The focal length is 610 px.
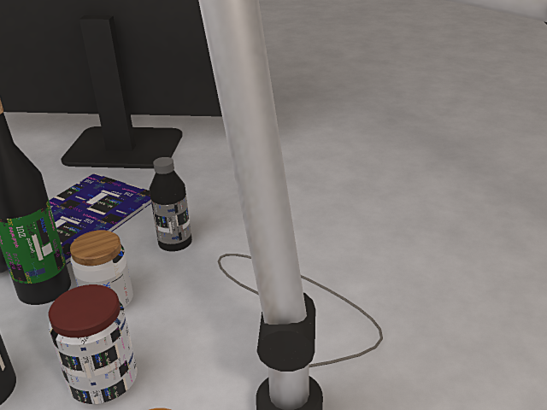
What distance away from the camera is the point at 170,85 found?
121.5 cm

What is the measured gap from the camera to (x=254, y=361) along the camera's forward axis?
2.594ft

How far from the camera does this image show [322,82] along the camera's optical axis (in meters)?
1.592

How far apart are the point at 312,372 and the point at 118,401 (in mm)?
238

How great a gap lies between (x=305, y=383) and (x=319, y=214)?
440 millimetres

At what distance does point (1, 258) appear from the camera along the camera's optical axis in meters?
0.936

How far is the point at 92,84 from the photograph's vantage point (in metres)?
1.202

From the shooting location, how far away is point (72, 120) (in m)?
1.437

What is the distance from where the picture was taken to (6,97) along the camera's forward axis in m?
1.269

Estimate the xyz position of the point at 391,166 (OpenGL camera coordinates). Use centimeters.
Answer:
(23.6, 7.7, -120.9)

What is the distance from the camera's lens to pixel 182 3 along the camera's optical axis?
3.688 feet

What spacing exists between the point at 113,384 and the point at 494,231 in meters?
0.648

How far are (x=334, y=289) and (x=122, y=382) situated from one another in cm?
32.8

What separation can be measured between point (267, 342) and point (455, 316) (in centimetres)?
34.8

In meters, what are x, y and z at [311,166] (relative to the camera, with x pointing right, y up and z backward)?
(0.076, 0.078, -1.219)

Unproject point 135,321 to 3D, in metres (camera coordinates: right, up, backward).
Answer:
(-0.192, -0.162, -0.863)

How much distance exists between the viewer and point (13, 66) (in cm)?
122.9

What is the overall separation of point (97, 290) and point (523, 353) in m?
0.543
